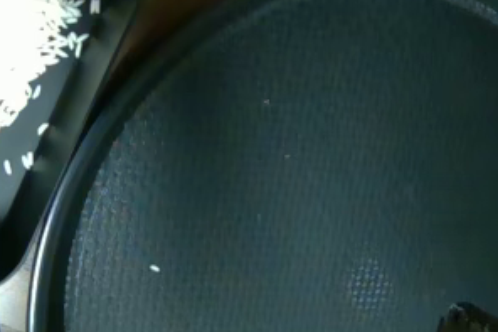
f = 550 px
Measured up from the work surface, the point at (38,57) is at 0 inches.
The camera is 10 inches above the work surface.
